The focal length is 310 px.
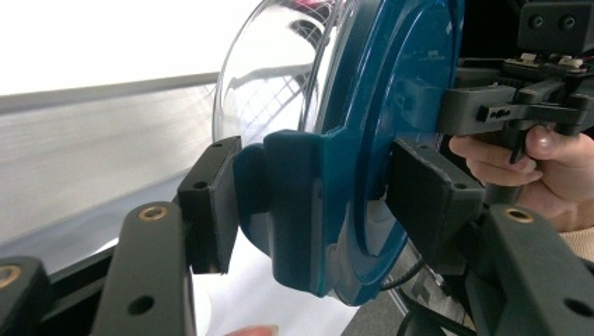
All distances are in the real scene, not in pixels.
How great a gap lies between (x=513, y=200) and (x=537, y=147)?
0.232ft

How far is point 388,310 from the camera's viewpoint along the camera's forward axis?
1.632 m

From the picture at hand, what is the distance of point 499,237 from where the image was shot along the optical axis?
0.065 m

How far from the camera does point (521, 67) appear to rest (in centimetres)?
20.4

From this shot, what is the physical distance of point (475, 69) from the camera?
21.4 cm

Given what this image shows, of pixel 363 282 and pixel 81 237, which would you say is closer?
pixel 363 282

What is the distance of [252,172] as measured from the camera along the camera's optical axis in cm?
9.9

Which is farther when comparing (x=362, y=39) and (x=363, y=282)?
(x=363, y=282)

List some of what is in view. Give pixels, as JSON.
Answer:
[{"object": "glass bowl", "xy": [280, 77]}]

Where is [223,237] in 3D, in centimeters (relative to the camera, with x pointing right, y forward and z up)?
(-2.1, 8.5, -1.9)

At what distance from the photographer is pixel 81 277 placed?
6.9 cm

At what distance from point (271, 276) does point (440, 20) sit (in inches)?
13.69

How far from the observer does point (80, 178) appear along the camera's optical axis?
0.298m

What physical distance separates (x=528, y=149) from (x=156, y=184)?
13.65 inches

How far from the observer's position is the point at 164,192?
359 mm

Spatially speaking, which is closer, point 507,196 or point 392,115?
point 392,115

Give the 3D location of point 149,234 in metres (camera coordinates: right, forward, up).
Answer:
(-0.033, 0.067, -0.015)

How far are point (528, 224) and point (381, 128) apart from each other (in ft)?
0.159
